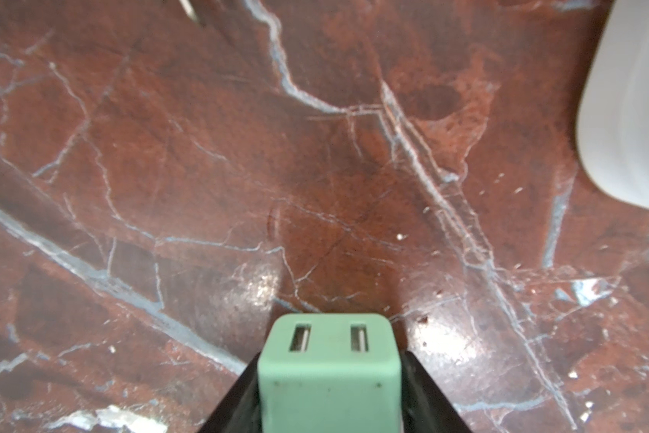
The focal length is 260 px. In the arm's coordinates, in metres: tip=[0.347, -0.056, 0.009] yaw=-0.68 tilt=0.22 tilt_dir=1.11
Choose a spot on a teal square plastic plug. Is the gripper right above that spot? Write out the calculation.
Teal square plastic plug: pixel (329, 367)
Where the gripper would land: (332, 369)
Error right in the picture: about 0.000 m
Error up in the picture: about 0.019 m
Picture right, in the arm's axes = (cos(yaw), sin(yaw)) = (cos(-0.68), sin(-0.68)) = (0.778, -0.629)
Picture up, in the arm's axes = (-sin(yaw), cos(yaw)) = (0.629, 0.778)
Move = error right * picture right + error up * picture up = 0.000 * (0.778, -0.629) + 0.019 * (0.629, 0.778) = (0.012, 0.015) m
New position = tip + move = (0.347, -0.056) + (0.012, 0.015) = (0.359, -0.041) m
Distance to move = sqrt(0.012^2 + 0.015^2) = 0.019 m
Lined up (within 0.02 m)? 0.019 < 0.02, so yes
